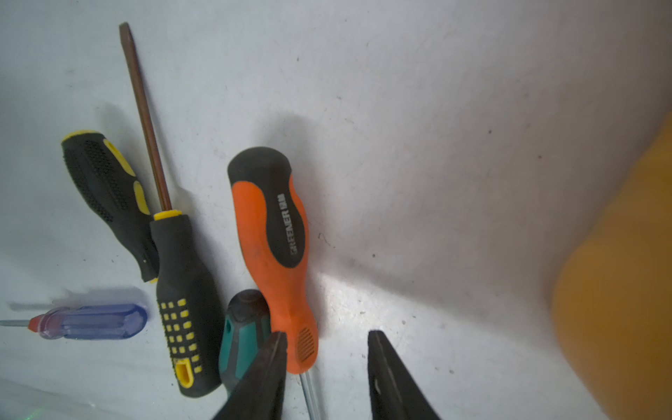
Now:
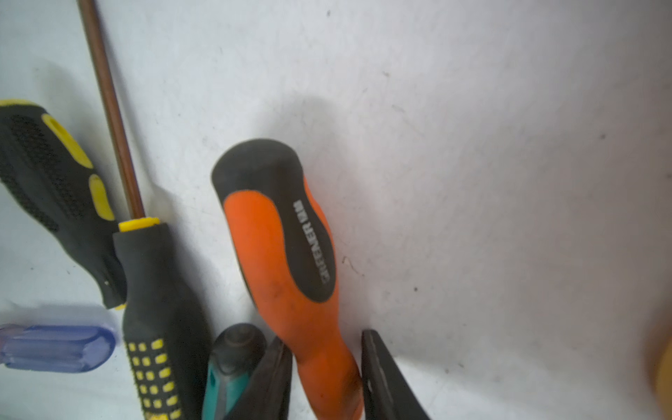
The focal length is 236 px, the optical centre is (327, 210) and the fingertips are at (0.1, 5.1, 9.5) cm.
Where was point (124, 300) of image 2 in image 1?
[157, 273]
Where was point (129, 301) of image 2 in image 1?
[161, 271]
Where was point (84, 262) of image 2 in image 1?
[128, 245]
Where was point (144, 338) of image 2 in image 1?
[172, 298]
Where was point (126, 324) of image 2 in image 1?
[158, 288]
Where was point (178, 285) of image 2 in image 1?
[196, 261]
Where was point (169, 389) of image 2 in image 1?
[191, 337]
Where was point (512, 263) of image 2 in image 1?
[441, 230]
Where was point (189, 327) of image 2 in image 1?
[205, 292]
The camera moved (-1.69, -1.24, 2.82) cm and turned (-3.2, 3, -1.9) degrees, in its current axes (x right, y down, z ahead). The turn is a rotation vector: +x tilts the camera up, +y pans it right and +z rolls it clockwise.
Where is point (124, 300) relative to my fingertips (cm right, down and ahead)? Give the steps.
Same point in image 1: (157, 273)
Lens distortion: small
Without the rotation = (157, 273) rotated by (3.2, -3, 1.9) degrees = (138, 255)
Parallax in y = 255 − 300 = -45 px
Pixels from centre = 255 − 210 = 45 px
Depth = (focal length × move down − pixels from centre × move ahead) ÷ parallax = (236 × (-1.24) − 45 × 2.82) ÷ (-45) = (-292.64 − 126.9) ÷ (-45) = -419.54 ÷ (-45) = 9.3 cm
Right of the camera ≈ -8.1 cm
Down from the camera ≈ 3.4 cm
Offset = (right, down, depth) − fingertips = (-8.1, 3.4, 9.3) − (0.1, 5.1, 9.5) = (-8.2, -1.7, -0.2) cm
Is that point where the fingertips would close? no
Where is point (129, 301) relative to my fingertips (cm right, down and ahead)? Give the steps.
Same point in image 1: (161, 271)
Lens distortion: small
Without the rotation = (161, 271) rotated by (3.2, -3, 1.9) degrees = (142, 253)
Parallax in y = 253 − 301 = -48 px
Pixels from centre = 253 − 210 = 43 px
Depth = (focal length × move down − pixels from centre × move ahead) ÷ parallax = (236 × (-1.24) − 43 × 2.82) ÷ (-48) = (-292.64 − 121.26) ÷ (-48) = -413.9 ÷ (-48) = 8.6 cm
Right of the camera ≈ -7.3 cm
Down from the camera ≈ 3.1 cm
Offset = (right, down, depth) − fingertips = (-7.3, 3.1, 8.6) − (0.1, 5.1, 9.5) = (-7.4, -2.0, -0.9) cm
Is that point where the fingertips would close? no
